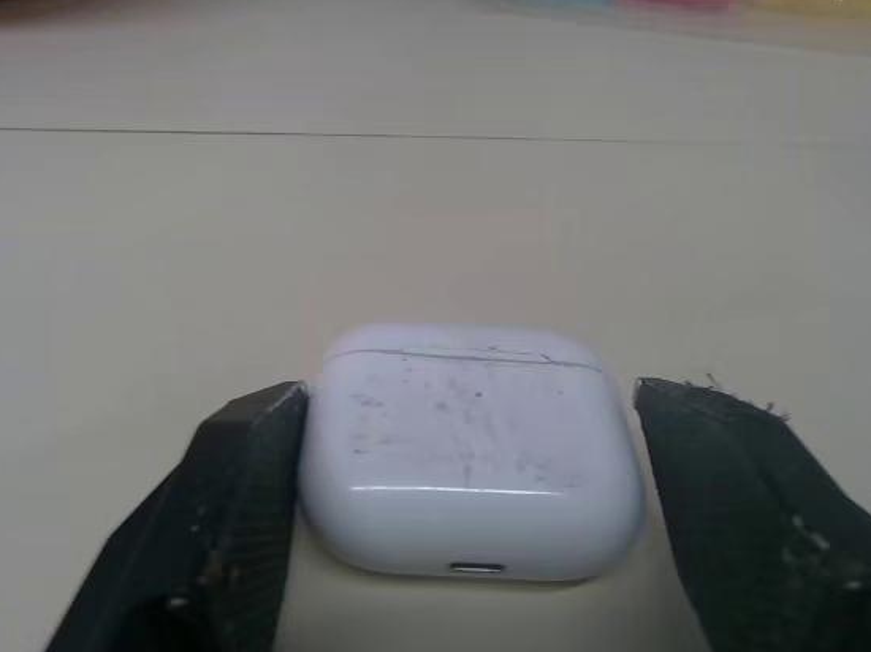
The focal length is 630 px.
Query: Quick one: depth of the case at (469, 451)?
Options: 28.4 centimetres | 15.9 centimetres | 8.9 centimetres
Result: 8.9 centimetres
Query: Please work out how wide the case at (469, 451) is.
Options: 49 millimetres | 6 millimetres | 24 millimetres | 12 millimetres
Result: 49 millimetres
